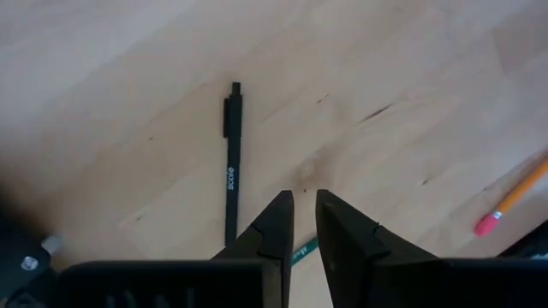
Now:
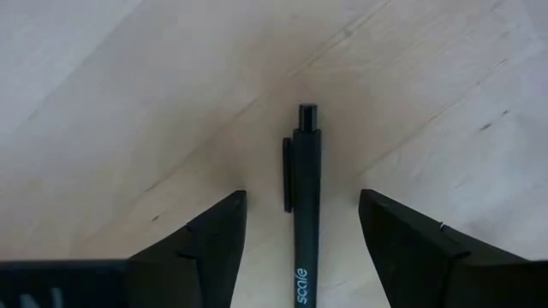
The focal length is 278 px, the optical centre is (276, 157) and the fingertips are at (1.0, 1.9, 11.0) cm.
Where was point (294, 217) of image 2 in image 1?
[228, 142]
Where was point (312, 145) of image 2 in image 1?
[239, 104]
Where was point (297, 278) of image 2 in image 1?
[228, 174]
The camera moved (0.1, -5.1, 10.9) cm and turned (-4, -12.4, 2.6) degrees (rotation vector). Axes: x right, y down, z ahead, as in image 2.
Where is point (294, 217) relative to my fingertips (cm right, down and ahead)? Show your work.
Match in image 1: (228, 142)
Lens distortion: small
Without the rotation = (228, 142) rotated by (4, 12.4, -2.6) degrees = (287, 124)
Parallax in y = 124 - 217 = -93 px
Pixels from centre = 124 - 157 = -33 px
Depth = (focal length · move down - pixels from centre · move ahead) / parallax = (278 · (-5.1) - (-33) · 10.9) / (-93) = (-1417.8 - (-359.7)) / (-93) = -1058.1 / (-93) = 11.4 cm
Right of the camera = (x - centre x) · depth / focal length = (294 - 276) · 11.4 / 278 = 0.7 cm
Down from the camera = (y - centre y) · depth / focal length = (217 - 157) · 11.4 / 278 = 2.5 cm
From the fingertips = (right, down, depth) - fingertips = (0.7, 2.5, 11.4) - (1.0, 1.9, 11.0) = (-0.3, 0.6, 0.4) cm
Between the fingers? yes
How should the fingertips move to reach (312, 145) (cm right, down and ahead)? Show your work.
Match in image 1: (239, 104)
Lens distortion: small
Without the rotation = (239, 104) rotated by (4, 12.4, -2.6) degrees = (296, 84)
Parallax in y = 84 - 145 = -61 px
Pixels from centre = 84 - 157 = -73 px
Depth = (focal length · move down - pixels from centre · move ahead) / parallax = (278 · (-5.1) - (-73) · 10.9) / (-61) = (-1417.8 - (-795.7)) / (-61) = -622.1 / (-61) = 10.2 cm
Right of the camera = (x - centre x) · depth / focal length = (312 - 276) · 10.2 / 278 = 1.3 cm
Down from the camera = (y - centre y) · depth / focal length = (145 - 157) · 10.2 / 278 = -0.4 cm
From the fingertips = (right, down, depth) - fingertips = (1.3, -0.4, 10.2) - (1.0, 1.9, 11.0) = (0.3, -2.3, -0.8) cm
Between the fingers? no
